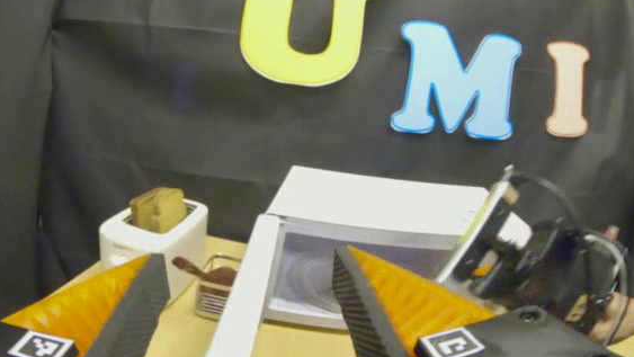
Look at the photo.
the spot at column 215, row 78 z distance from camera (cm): 82.0
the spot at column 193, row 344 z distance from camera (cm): 51.9
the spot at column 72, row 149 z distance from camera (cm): 80.1
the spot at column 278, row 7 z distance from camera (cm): 80.2
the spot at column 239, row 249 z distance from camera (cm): 87.2
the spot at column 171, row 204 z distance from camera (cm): 60.4
